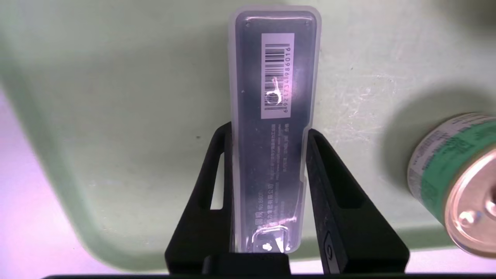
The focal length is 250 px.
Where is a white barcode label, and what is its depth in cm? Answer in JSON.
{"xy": [278, 42], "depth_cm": 12.0}
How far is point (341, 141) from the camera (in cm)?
13.9
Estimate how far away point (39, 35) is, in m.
0.124
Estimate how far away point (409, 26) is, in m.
0.116
